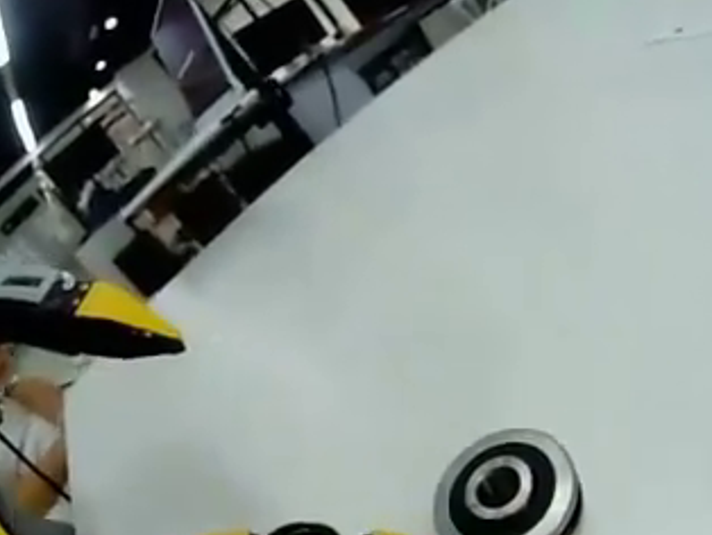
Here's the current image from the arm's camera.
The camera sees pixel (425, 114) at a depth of 19.5 in.
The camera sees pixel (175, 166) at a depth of 23.9 in.
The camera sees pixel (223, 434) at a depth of 9.7 in.
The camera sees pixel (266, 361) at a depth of 11.2 in.
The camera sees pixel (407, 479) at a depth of 6.5 in.
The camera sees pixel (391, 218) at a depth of 13.5 in.
